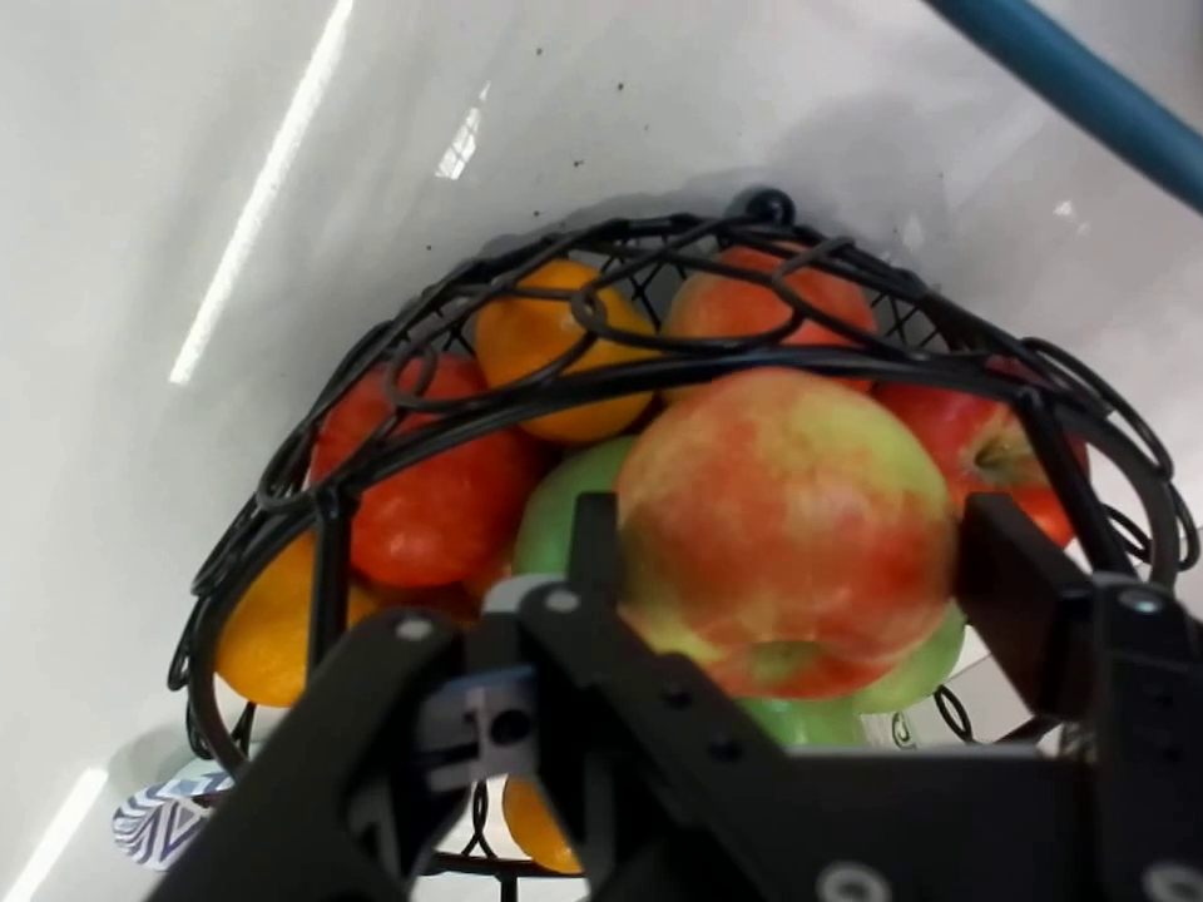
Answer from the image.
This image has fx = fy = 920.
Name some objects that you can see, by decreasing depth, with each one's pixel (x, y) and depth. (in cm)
1. black wire basket: [1112, 474], 38.9 cm
2. green apple: [830, 722], 32.7 cm
3. red apple: [453, 515], 25.8 cm
4. red apple: [978, 444], 24.9 cm
5. orange fruit: [261, 654], 24.8 cm
6. green apple: [545, 530], 24.6 cm
7. orange fruit: [516, 337], 23.9 cm
8. red apple: [708, 305], 23.2 cm
9. red apple: [783, 533], 15.2 cm

